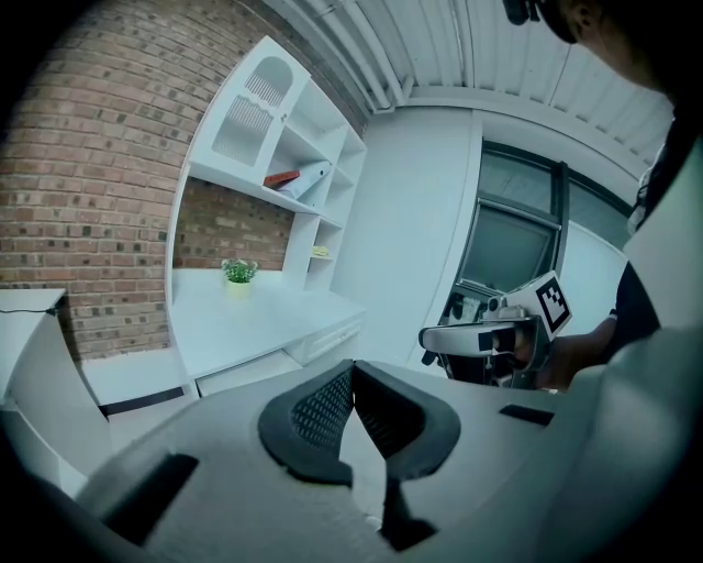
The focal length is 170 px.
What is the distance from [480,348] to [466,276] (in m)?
1.479

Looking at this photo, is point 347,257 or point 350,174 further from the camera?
point 347,257

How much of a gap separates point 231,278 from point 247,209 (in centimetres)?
44.1

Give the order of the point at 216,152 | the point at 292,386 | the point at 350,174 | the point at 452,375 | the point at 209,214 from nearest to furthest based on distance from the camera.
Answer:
the point at 292,386, the point at 452,375, the point at 216,152, the point at 209,214, the point at 350,174

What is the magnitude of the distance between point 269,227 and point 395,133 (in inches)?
57.71

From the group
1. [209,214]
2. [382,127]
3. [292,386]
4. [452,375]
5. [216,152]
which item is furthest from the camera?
[382,127]

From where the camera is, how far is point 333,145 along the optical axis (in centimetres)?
88.7

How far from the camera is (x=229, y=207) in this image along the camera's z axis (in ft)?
2.439

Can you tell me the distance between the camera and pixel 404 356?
1.282m

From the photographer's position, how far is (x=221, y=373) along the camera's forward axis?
1.368 ft

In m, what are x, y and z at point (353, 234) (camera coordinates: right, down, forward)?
(0.011, -0.392, 1.471)

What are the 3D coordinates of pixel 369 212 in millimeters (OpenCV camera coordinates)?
(156, -576, 1402)

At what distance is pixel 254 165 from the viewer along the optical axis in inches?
20.57

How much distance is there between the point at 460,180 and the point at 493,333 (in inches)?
56.99

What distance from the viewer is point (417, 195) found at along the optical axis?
1.226 metres

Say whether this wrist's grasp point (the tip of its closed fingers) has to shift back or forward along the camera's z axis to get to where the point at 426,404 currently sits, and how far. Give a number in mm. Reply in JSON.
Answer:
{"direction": "back", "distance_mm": 61}

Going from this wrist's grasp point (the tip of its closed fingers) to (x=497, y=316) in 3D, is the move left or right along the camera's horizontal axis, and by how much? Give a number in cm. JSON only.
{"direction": "right", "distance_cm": 18.9}

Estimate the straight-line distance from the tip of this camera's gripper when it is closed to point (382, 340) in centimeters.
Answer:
137.2

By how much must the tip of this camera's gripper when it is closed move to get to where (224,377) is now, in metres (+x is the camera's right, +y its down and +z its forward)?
(-0.417, 0.268, 0.301)

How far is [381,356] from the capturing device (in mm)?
1373

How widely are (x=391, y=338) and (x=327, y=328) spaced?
80.0 centimetres

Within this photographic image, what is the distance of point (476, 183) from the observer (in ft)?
3.349

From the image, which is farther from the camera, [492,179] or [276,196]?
[492,179]

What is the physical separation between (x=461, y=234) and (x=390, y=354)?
112.7 centimetres

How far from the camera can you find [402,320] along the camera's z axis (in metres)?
1.297

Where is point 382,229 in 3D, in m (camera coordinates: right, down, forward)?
(0.260, -0.412, 1.355)

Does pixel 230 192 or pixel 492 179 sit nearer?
pixel 230 192
